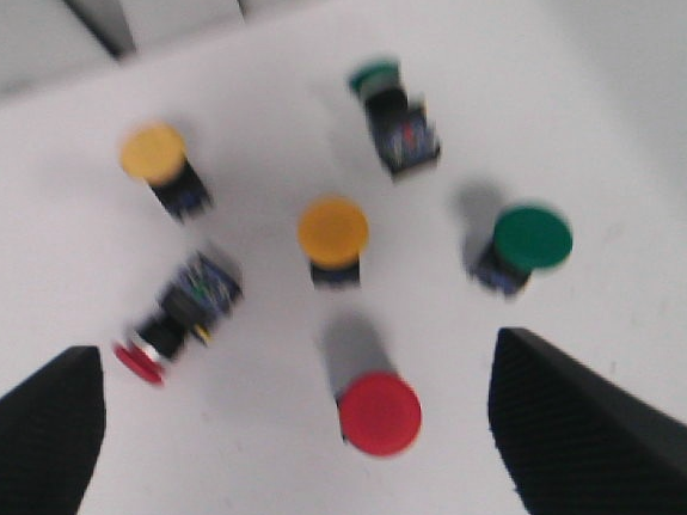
Input: If a robot misplaced the red button near <379, 408> onto the green-capped button near <533, 238>'s location, which direction in the image fixes it, right or left?
Output: left
Input: Reading this photo right to left, which comes first, the red button near <379, 408> or the green-capped button near <533, 238>?
Output: the green-capped button
Input: If the photo were a map with north at the top, would the red button near <379, 408> be north of the green-capped button near <533, 238>?
Output: no
